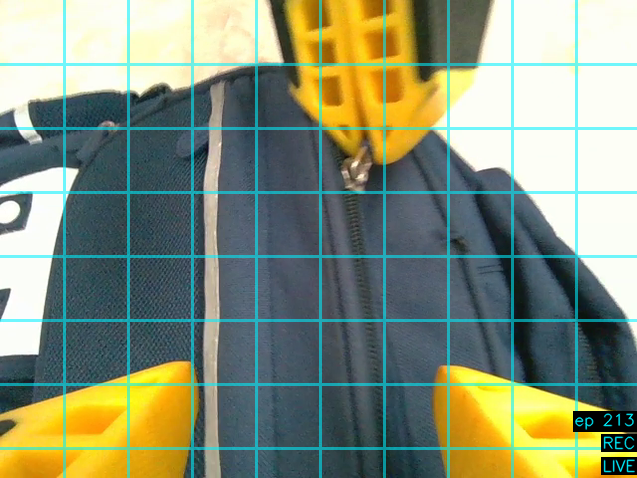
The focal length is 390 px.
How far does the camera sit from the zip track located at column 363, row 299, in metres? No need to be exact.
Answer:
In this image, the depth of the zip track located at column 363, row 299 is roughly 0.12 metres.
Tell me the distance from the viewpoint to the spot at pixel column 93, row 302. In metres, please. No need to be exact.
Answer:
The distance from the camera to the spot at pixel column 93, row 302 is 0.17 metres.
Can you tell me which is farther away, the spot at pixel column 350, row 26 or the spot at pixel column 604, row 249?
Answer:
In terms of distance to the camera, between the spot at pixel column 350, row 26 and the spot at pixel column 604, row 249 the larger belongs to the spot at pixel column 604, row 249.
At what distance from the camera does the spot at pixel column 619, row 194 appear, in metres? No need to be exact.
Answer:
The spot at pixel column 619, row 194 sits 0.22 metres from the camera.
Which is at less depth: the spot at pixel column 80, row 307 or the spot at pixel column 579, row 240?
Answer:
When the spot at pixel column 80, row 307 and the spot at pixel column 579, row 240 are compared by distance to the camera, the closer is the spot at pixel column 80, row 307.
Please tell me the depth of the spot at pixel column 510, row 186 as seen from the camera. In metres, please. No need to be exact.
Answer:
The spot at pixel column 510, row 186 sits 0.18 metres from the camera.
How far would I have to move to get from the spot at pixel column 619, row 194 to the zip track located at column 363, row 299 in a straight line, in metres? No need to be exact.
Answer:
A straight line from the spot at pixel column 619, row 194 to the zip track located at column 363, row 299 would be 0.19 metres long.
